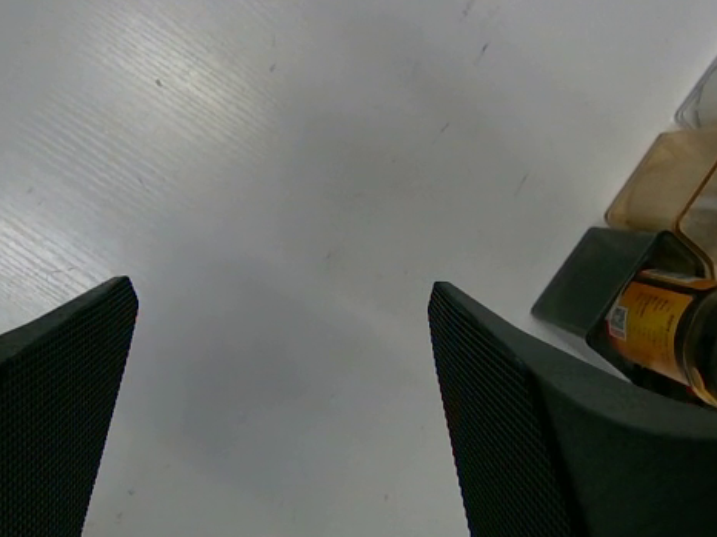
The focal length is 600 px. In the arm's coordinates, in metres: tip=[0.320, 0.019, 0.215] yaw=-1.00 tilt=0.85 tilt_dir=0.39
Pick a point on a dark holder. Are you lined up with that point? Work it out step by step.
Dark holder: pixel (576, 302)
Spot straight below the gripper: (224, 231)
Error right in the image: about 0.207 m
Error up in the image: about -0.041 m
Image right, in the arm's axes = (cos(yaw), sin(yaw)) = (cos(-1.00), sin(-1.00)) = (0.540, -0.841)
Image up, in the arm's axes = (-sin(yaw), cos(yaw)) = (0.841, 0.540)
Move = error right * image right + error up * image up = 0.207 * (0.540, -0.841) + (-0.041) * (0.841, 0.540) = (0.077, -0.196) m
Target = tip + move = (0.320, 0.019) + (0.077, -0.196) = (0.397, -0.177) m
Distance to move = sqrt(0.077^2 + (-0.196)^2) = 0.211 m
Lined up (within 0.02 m)? 0.211 >= 0.02, so no
